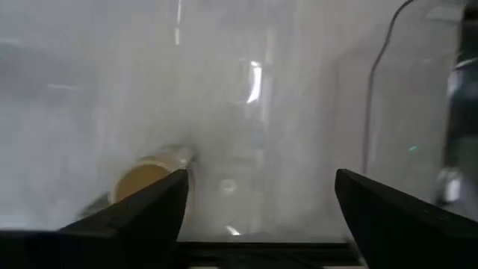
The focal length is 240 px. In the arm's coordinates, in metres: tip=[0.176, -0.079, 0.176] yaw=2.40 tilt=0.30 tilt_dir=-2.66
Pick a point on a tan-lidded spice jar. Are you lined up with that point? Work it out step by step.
Tan-lidded spice jar: at (142, 179)
Spot straight below the gripper: (233, 143)
Offset right in the picture ~ -0.076 m
Offset up in the picture ~ -0.017 m
Picture right, in the arm's axes = (cos(yaw), sin(yaw)) = (cos(2.40), sin(2.40)) = (-0.737, 0.675)
Picture up, in the arm's axes = (-sin(yaw), cos(yaw)) = (-0.675, -0.737)
Move = offset right * picture right + offset up * picture up = -0.076 * (-0.737, 0.675) + (-0.017) * (-0.675, -0.737) = (0.067, -0.039) m
Goal = tip + move = (0.176, -0.079) + (0.067, -0.039) = (0.243, -0.118) m
Distance to move = sqrt(0.067**2 + (-0.039)**2) = 0.078 m
Lined up (within 0.02 m)? 0.078 >= 0.02, so no
